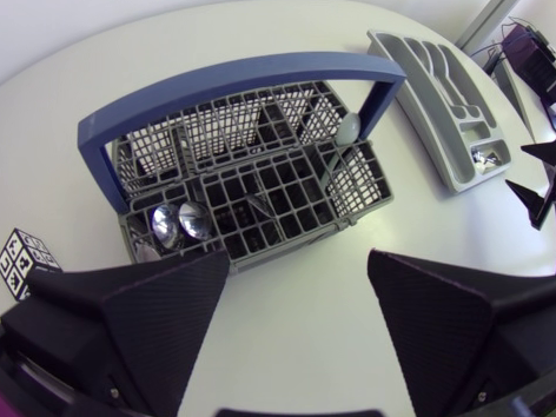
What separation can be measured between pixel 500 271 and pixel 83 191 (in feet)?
2.251

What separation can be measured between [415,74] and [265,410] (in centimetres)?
61.5

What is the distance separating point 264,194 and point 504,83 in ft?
4.509

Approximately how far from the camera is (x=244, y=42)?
0.417m

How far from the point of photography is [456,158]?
409 mm

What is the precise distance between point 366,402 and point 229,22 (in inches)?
26.52

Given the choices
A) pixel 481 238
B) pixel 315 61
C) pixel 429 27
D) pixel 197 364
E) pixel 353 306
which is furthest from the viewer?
pixel 429 27

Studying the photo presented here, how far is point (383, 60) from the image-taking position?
0.485 ft

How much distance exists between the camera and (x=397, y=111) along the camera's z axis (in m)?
0.428

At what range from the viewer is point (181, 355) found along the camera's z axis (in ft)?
0.237

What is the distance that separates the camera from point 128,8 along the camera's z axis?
0.374 m

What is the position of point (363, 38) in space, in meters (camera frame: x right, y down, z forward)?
(0.190, -0.387, 0.496)

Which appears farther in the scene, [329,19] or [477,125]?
[329,19]

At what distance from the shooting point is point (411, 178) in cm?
38.3

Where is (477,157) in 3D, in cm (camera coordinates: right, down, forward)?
(40.0, -9.7, 42.1)

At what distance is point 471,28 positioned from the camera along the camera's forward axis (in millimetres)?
560

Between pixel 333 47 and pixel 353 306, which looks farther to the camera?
pixel 333 47
